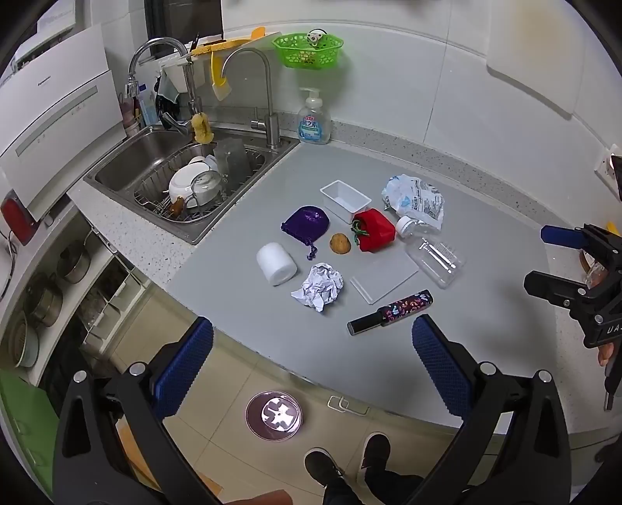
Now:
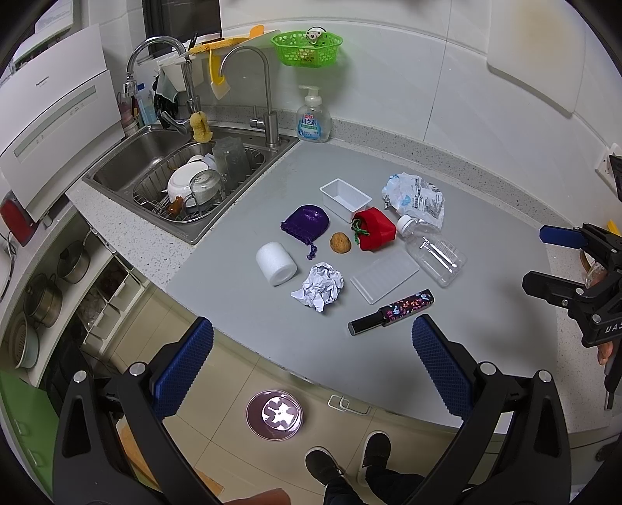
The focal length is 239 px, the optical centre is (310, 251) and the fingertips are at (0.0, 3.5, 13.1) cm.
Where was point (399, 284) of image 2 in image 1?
[399, 284]
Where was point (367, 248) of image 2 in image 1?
[367, 249]
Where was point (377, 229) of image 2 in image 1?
[377, 230]
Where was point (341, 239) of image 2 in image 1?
[340, 239]
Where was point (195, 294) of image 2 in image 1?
[196, 294]
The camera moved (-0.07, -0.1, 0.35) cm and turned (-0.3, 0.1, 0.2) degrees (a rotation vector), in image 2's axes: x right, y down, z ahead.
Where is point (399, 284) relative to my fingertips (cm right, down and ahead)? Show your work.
Match in image 1: (399, 284)
Lens distortion: small
Without the rotation = (399, 284) rotated by (0.3, -0.1, -0.2) degrees = (399, 282)
Parallax in y = 282 - 284 = -2 px, too small to triangulate
Estimated depth ~ 33.4 cm
Right of the camera ~ 13.3 cm
Down from the camera ~ 4.9 cm
From the fingertips = (right, down, depth) - fingertips = (13.3, 4.9, 33.4) - (0.0, 3.5, 13.1) = (13.3, 1.4, 20.3) cm
Between the fingers? no
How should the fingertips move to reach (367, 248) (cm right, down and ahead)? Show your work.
Match in image 1: (367, 249)
Lens distortion: small
Without the rotation = (367, 249) rotated by (0.3, -0.1, -0.2) degrees = (367, 248)
Parallax in x = 367 - 367 = 0 px, too small to triangulate
Estimated depth ~ 36.5 cm
Right of the camera ~ 9.0 cm
Down from the camera ~ -0.5 cm
From the fingertips = (right, down, depth) - fingertips = (9.0, -0.5, 36.5) - (0.0, 3.5, 13.1) = (9.0, -4.0, 23.4) cm
Between the fingers? no
